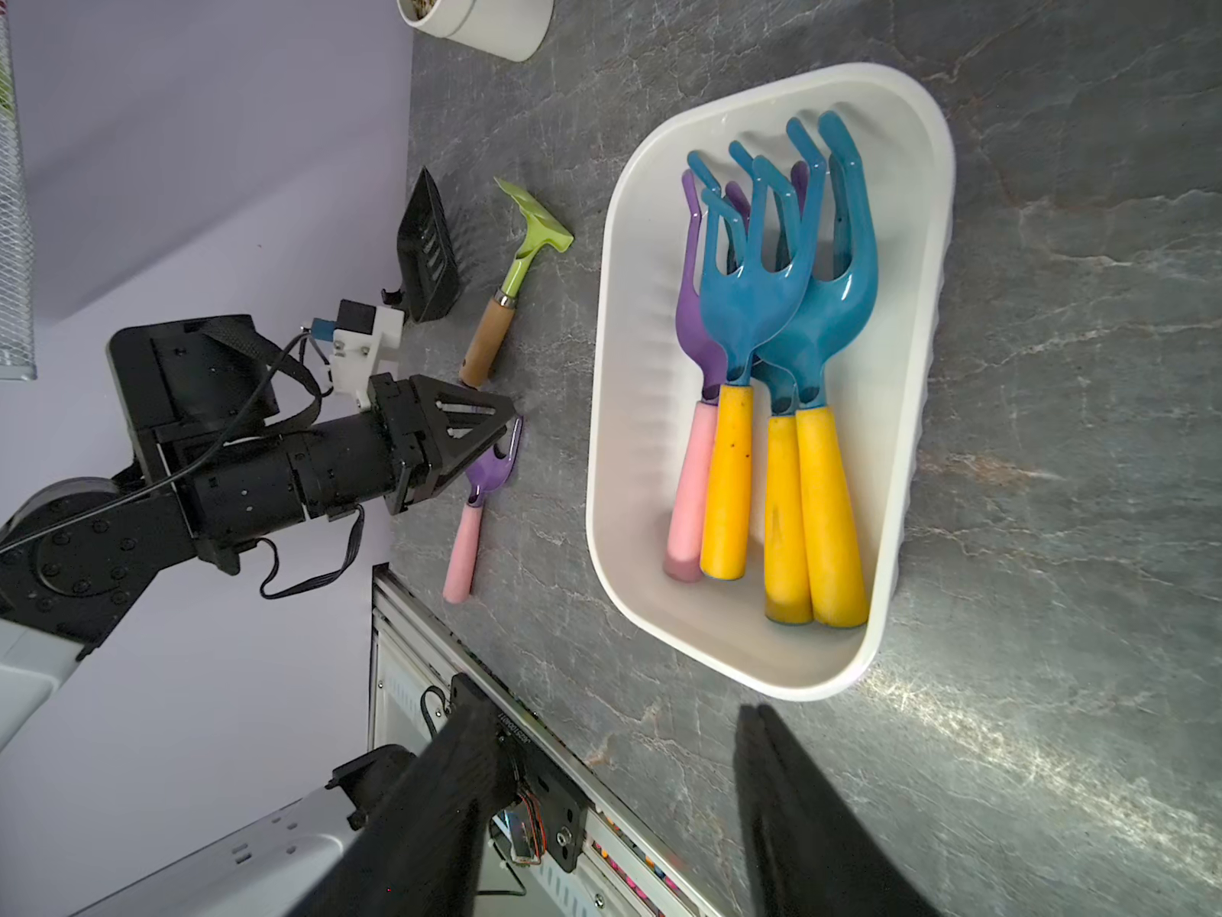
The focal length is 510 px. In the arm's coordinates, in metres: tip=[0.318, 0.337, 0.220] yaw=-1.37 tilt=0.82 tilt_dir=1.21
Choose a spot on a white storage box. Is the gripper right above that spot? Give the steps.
White storage box: at (800, 663)
Going straight down, the gripper lands at: (902, 540)
Error right in the picture: about -0.030 m
Error up in the picture: about -0.051 m
Picture right, in the arm's axes = (cos(yaw), sin(yaw)) = (cos(-1.37), sin(-1.37)) = (0.199, -0.980)
Picture up, in the arm's axes = (-sin(yaw), cos(yaw)) = (0.980, 0.199)
Move = error right * picture right + error up * picture up = -0.030 * (0.199, -0.980) + (-0.051) * (0.980, 0.199) = (-0.056, 0.019) m
Goal = tip + move = (0.318, 0.337) + (-0.056, 0.019) = (0.262, 0.356) m
Distance to move = sqrt((-0.056)^2 + 0.019^2) = 0.059 m
Lined up (within 0.02 m)? 0.059 >= 0.02, so no
